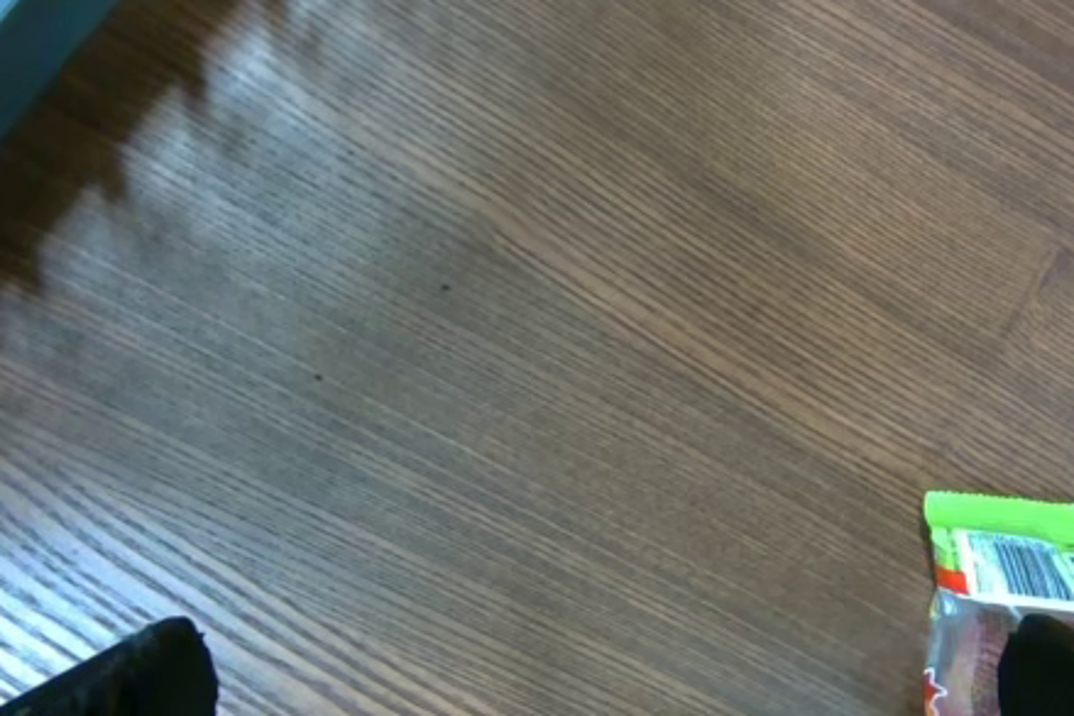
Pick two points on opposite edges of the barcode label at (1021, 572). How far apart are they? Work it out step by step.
Real size ≈ 2.2 cm
Edge pixels: (1019, 605), (1025, 537)
Size in the image = √((1025 − 1019)² + (605 − 537)²) = 68 px
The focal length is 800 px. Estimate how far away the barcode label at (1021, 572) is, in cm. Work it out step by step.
Distance from the camera = focal length × real size / size in the image = 800 × 2.2 / 68 = 25.9 cm
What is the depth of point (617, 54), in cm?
24.7
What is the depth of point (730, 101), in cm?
25.1
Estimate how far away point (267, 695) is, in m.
0.23
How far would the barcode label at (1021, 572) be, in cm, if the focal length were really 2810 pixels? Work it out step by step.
Distance from the camera = focal length × real size / size in the image = 2810 × 2.2 / 68 = 90.9 cm
